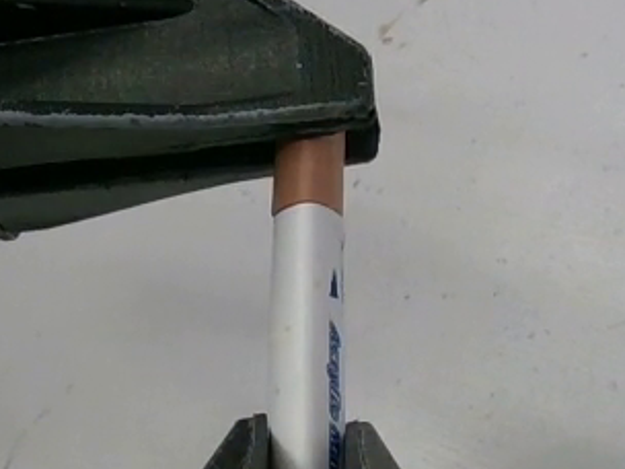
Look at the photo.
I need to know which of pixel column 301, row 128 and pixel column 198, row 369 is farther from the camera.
Pixel column 198, row 369
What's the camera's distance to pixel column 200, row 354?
423 millimetres
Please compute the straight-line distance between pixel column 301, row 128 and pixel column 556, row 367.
221 millimetres
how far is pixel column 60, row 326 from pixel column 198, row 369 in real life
127 millimetres
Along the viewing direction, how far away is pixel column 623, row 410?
297 millimetres
